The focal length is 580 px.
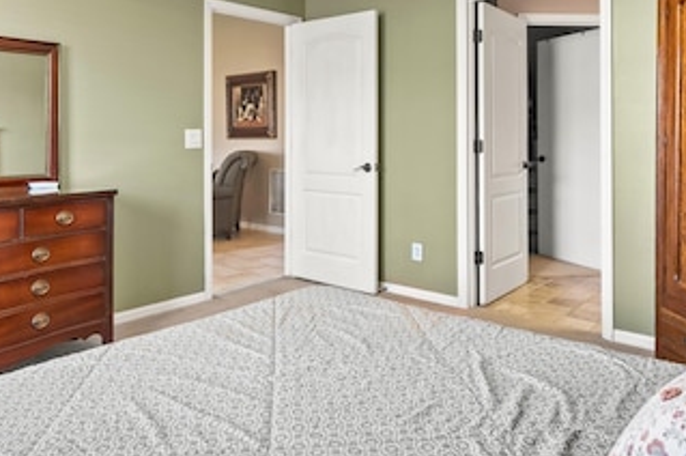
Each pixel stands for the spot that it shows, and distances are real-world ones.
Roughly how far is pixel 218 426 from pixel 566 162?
4.82 meters

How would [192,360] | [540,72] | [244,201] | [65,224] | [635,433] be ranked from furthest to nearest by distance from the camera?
[244,201]
[540,72]
[65,224]
[192,360]
[635,433]

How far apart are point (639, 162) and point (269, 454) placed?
2813 millimetres

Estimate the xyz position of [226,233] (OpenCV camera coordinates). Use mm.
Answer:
(-1330, 16, 6711)

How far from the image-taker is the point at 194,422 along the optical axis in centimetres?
127

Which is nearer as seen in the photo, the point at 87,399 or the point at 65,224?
the point at 87,399

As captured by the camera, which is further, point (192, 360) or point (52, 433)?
point (192, 360)

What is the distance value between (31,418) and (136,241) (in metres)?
2.50

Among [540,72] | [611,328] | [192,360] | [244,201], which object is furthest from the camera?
[244,201]

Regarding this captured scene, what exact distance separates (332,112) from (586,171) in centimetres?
241

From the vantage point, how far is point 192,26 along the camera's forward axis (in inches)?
149

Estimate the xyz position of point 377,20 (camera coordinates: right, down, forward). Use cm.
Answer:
(25, -153, 408)

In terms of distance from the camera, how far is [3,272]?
8.72 feet

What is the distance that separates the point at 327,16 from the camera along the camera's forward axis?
4.43 m

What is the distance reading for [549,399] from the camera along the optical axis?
1.38 meters

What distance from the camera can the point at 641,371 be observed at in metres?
1.53

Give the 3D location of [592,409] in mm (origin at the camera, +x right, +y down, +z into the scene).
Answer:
(530, 373, 1328)

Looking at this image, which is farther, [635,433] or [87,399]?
[87,399]

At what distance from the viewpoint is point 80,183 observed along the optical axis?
3.38 meters

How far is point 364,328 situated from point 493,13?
9.17 ft

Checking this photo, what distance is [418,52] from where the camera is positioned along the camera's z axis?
3990 mm

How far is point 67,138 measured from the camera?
129 inches

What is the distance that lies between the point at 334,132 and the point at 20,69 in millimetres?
2159
